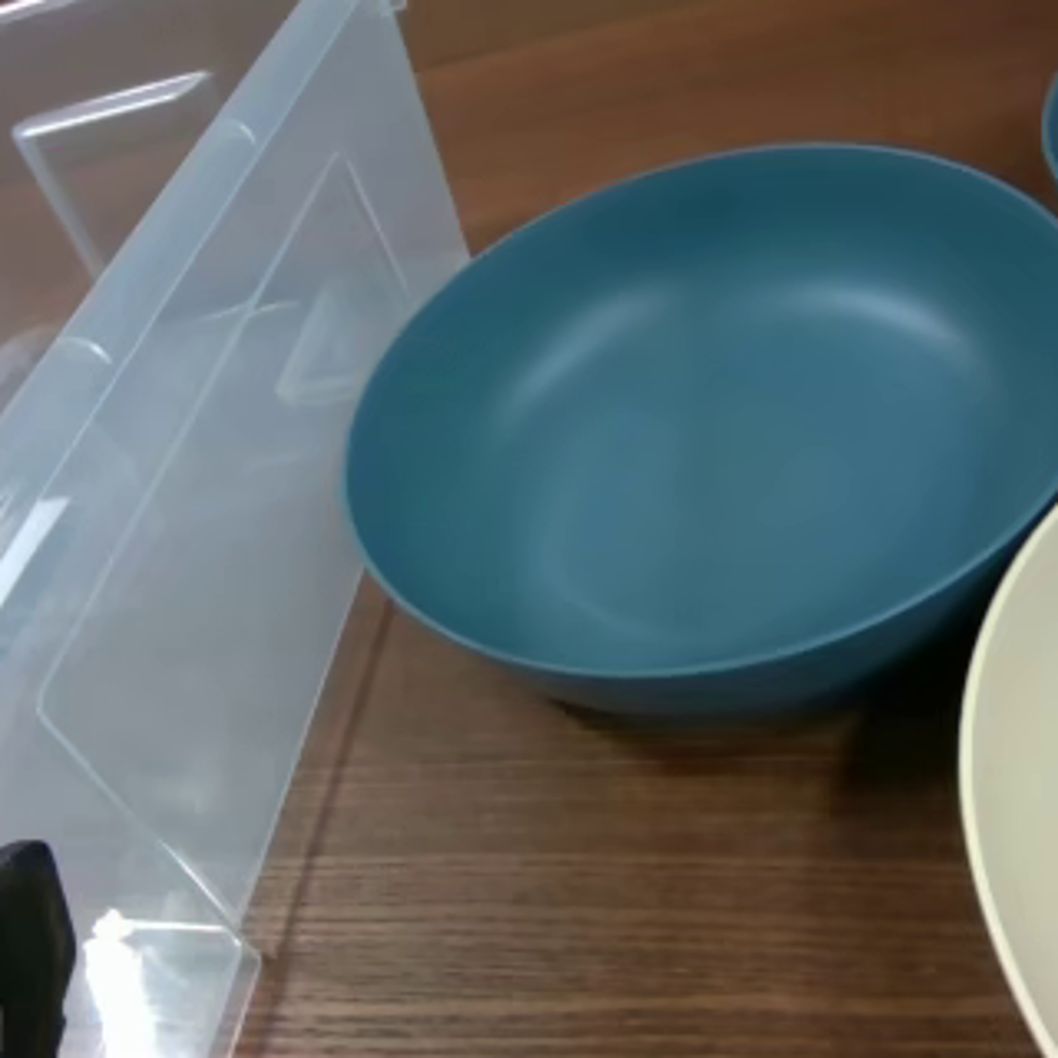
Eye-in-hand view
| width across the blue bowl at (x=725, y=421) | 19.4 centimeters. |
